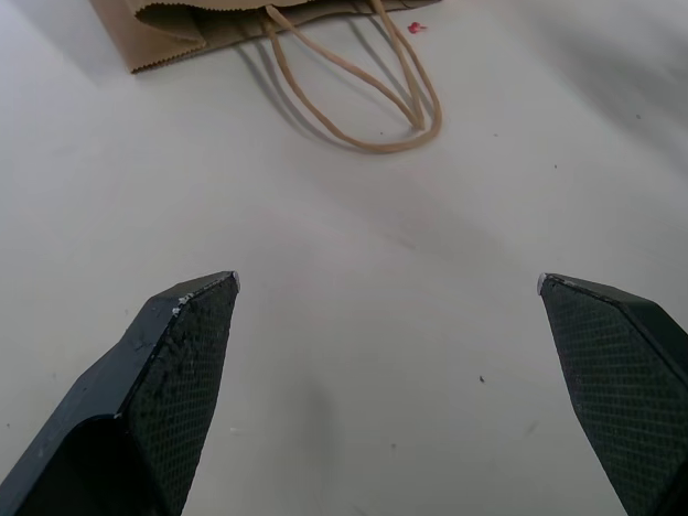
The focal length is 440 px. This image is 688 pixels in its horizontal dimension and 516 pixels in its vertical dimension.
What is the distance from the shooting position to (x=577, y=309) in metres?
0.09

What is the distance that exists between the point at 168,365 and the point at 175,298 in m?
0.01

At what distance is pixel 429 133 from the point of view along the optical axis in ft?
0.74

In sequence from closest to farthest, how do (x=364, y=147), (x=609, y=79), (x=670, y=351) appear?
(x=670, y=351) → (x=364, y=147) → (x=609, y=79)

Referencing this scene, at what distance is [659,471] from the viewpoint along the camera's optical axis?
0.204ft

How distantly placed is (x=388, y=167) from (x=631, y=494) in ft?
0.55

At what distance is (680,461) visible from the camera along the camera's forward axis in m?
0.06

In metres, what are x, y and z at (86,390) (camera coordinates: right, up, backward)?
(-0.035, -0.018, -0.059)

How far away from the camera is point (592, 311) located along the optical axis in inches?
3.18

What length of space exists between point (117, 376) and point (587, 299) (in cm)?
8.2

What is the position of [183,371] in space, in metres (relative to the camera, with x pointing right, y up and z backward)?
(-0.026, -0.018, -0.070)

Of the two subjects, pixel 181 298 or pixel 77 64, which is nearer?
pixel 181 298

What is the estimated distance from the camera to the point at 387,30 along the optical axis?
0.851 ft

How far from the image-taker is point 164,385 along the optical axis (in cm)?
6.5

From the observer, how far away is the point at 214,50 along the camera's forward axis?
230 mm

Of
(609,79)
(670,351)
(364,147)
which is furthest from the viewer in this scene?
(609,79)

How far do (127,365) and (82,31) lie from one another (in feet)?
0.79

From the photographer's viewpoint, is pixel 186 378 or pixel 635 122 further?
pixel 635 122

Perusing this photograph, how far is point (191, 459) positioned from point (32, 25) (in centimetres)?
26.1

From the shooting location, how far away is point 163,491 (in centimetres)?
6.4

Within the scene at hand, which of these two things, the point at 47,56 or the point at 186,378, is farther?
the point at 47,56

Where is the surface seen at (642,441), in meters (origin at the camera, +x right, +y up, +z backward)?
(0.046, -0.029, -0.066)
